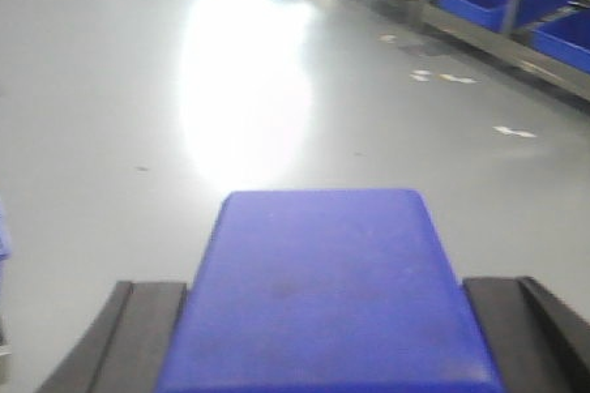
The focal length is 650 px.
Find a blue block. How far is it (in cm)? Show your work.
Location: (329, 358)
Endpoints: (174, 335), (482, 335)
Apparent span = 482 - 174 = 308 px
Actual span ≈ 4.2 cm
Distance = focal length × actual span / apparent span = 650 × 4.2 / 308 = 8.9 cm
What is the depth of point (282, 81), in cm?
283.6
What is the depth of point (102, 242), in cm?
174.9
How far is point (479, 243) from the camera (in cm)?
192.8
